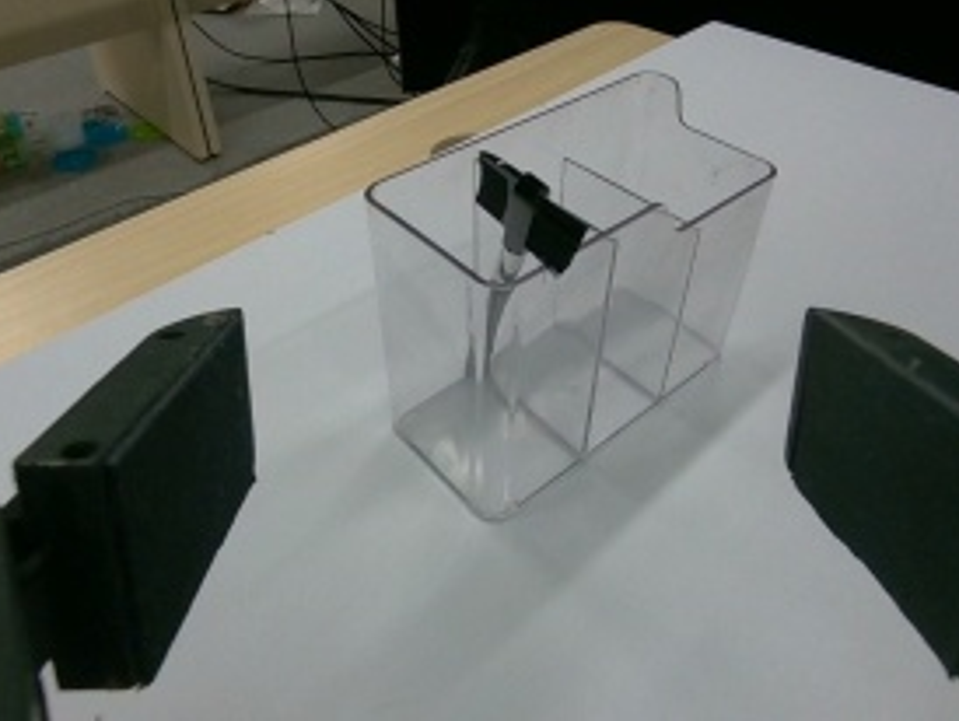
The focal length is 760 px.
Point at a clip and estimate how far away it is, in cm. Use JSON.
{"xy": [530, 215], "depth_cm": 14.7}
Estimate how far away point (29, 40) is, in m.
1.343
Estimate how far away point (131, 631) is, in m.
0.068
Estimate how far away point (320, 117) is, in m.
1.873
